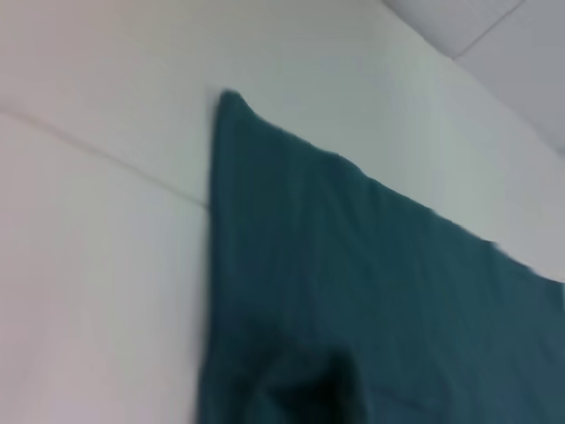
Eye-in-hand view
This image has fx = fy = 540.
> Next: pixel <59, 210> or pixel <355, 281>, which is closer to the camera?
Pixel <59, 210>
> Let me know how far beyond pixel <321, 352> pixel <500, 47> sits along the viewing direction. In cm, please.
55.9 cm
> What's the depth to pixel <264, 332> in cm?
32.7 cm
